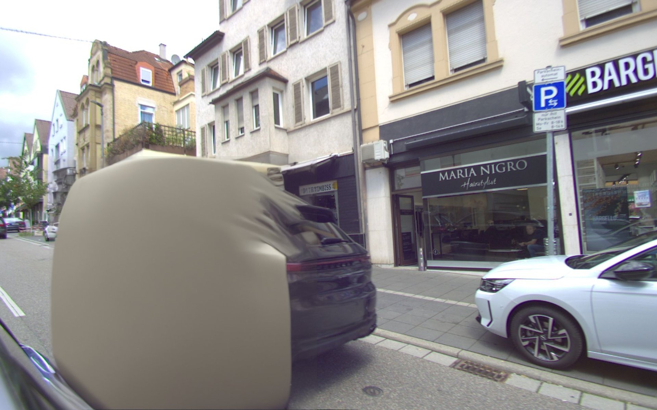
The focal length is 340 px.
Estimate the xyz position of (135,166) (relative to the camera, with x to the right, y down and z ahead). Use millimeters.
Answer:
(-12000, -2311, 21829)

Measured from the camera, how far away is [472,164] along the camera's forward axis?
8.36 metres

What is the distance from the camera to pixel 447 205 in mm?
13788

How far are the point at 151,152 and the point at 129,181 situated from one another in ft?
8.86

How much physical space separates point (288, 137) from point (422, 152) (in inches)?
209

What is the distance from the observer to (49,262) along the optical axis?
11.3 metres

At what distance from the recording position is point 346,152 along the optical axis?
10.8 metres

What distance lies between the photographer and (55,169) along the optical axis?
3697 cm

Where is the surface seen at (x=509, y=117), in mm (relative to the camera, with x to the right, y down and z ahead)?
(4201, -1912, 7722)

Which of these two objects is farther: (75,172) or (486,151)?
(75,172)

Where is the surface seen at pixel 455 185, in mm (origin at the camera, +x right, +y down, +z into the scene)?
(3328, -442, 8590)

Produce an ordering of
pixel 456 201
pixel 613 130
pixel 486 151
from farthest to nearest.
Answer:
pixel 456 201 → pixel 486 151 → pixel 613 130

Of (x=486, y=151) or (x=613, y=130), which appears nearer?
(x=613, y=130)

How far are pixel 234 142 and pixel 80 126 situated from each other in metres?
22.5

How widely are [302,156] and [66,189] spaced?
32.3m

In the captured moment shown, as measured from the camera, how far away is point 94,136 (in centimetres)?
2625

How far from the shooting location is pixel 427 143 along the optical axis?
8896 millimetres

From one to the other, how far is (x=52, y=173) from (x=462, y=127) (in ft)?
148

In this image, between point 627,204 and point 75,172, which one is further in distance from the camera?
point 75,172

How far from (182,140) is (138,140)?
2.87m

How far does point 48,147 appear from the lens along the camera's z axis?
42.6 meters

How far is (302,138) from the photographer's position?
39.6ft

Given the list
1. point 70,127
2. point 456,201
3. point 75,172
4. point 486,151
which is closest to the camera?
point 486,151
